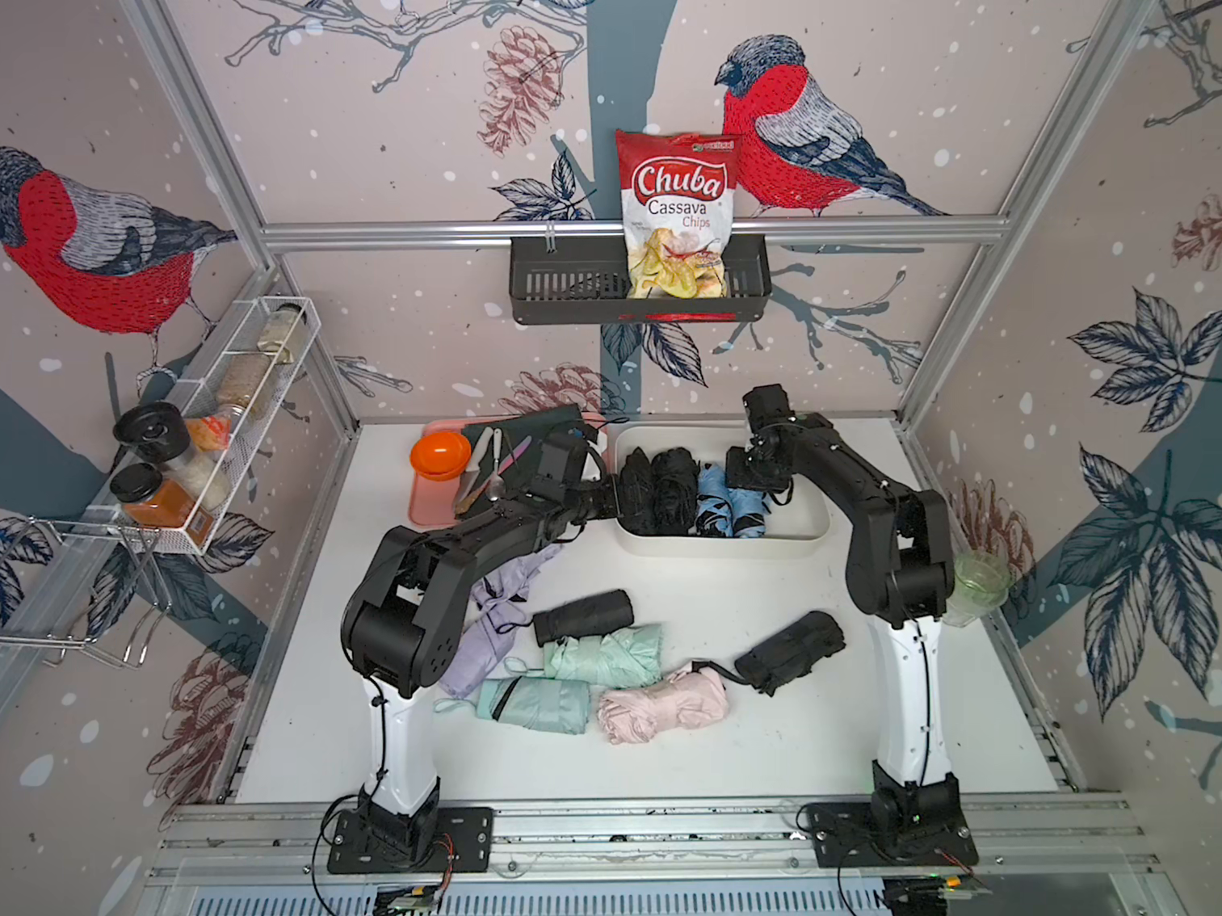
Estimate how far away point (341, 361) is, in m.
1.173
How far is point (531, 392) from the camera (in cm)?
124.3
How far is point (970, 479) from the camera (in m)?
1.079
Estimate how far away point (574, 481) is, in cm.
80.6
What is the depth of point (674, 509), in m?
1.004
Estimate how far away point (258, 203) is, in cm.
91.3
